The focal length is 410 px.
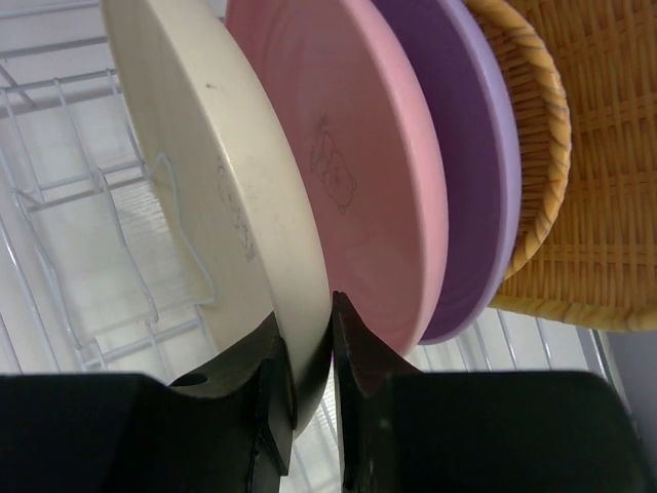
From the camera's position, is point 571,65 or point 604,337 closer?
point 571,65

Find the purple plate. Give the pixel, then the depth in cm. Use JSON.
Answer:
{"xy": [472, 154], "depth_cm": 13.9}

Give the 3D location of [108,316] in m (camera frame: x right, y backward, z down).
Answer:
(-0.149, -0.270, 0.045)

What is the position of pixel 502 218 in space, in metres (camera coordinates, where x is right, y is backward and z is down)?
(0.058, -0.137, -0.011)

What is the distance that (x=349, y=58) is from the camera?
0.13 m

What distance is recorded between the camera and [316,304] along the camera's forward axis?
10.6 centimetres

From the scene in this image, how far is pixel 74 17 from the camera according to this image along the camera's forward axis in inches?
10.83

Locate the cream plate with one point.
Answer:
(205, 175)

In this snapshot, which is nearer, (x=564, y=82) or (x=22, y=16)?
(x=564, y=82)

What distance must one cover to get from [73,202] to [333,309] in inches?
9.10

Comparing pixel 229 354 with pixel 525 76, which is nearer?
pixel 229 354

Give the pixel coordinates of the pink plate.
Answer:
(359, 154)

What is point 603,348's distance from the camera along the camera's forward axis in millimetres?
413

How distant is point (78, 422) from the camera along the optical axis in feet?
0.10

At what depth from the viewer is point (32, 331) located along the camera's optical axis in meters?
0.26

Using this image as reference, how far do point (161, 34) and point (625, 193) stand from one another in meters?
0.20

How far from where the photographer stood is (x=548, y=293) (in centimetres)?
22.3

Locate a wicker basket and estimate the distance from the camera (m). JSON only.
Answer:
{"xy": [616, 185], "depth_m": 0.189}

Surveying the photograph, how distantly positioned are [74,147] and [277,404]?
266 millimetres

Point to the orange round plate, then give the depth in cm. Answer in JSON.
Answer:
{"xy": [539, 154], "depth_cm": 18.9}

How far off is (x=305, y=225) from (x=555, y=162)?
0.450 feet

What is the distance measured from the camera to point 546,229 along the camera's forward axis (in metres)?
0.19
